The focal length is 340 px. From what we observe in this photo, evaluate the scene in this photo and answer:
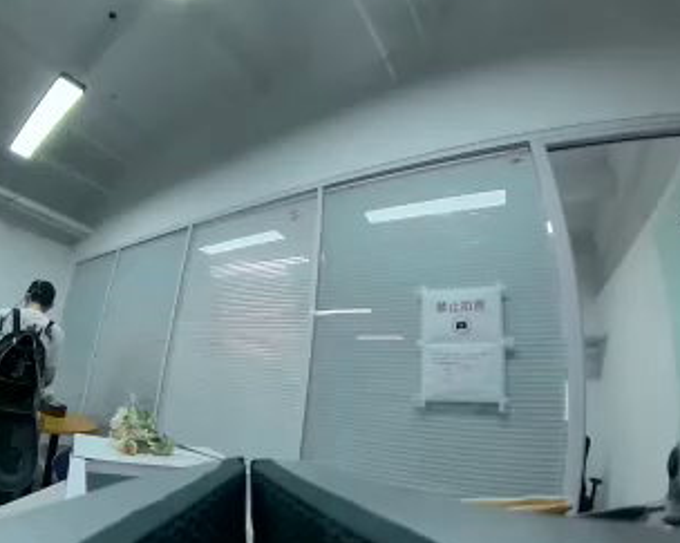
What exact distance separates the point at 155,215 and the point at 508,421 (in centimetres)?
293.5

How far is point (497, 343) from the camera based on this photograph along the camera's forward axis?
1.282 metres

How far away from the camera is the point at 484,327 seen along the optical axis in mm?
1323

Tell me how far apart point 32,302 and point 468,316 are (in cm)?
252.7

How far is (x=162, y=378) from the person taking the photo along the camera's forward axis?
6.618 ft

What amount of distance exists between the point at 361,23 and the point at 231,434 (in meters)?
2.826

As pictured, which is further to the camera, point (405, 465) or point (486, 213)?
point (486, 213)

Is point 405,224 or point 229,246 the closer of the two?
point 405,224

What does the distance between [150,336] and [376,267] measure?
1.760 metres

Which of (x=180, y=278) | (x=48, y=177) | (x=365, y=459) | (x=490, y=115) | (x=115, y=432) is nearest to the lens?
(x=115, y=432)

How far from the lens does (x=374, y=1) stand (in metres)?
1.976

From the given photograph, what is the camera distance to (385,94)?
1.951 meters

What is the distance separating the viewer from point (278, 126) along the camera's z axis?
2.297 m

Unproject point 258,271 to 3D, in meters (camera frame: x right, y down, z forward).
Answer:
(-0.471, -0.002, 1.930)

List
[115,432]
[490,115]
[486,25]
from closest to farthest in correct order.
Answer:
[115,432], [490,115], [486,25]

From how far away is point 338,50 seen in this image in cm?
228.9

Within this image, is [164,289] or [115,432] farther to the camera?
[164,289]

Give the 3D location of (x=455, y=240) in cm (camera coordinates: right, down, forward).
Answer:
(50.0, -13.5, 149.3)

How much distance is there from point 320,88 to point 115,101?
2.090 metres

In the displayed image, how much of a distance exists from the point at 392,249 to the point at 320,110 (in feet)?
3.793

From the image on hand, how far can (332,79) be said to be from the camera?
87.17 inches

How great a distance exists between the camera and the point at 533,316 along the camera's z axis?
1265mm

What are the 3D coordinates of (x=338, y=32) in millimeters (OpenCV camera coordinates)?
(73, -1735, 2228)
